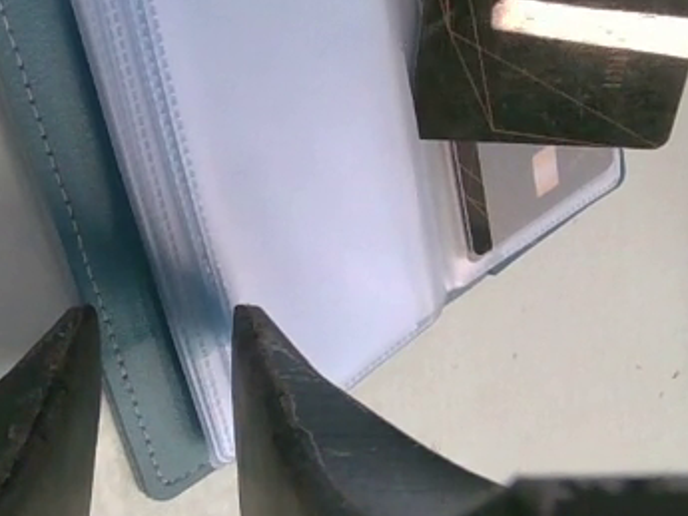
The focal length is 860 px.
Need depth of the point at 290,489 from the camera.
around 7.5cm

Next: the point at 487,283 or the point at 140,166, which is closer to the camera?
the point at 140,166

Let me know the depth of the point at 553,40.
around 17.9cm

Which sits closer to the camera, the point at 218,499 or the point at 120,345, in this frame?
the point at 120,345

